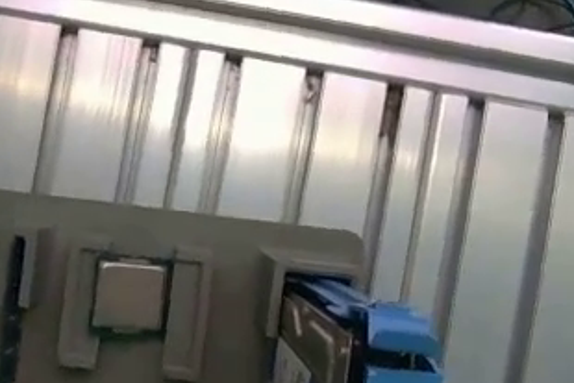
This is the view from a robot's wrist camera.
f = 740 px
Prompt: Would pushing the small square chip located at x=132, y=296 to the left, as seen from the camera, move it toward the disk?
Response: No.

Prompt: If the image is given a quarter turn counterclockwise, would the small square chip located at x=132, y=296 end up above or below the disk?
Response: Below.

Prompt: Moving the disk and the small square chip located at x=132, y=296 only sideways so that one eclipses the other as seen from the camera, which gets eclipsed, the disk or the small square chip located at x=132, y=296?
Response: The small square chip.

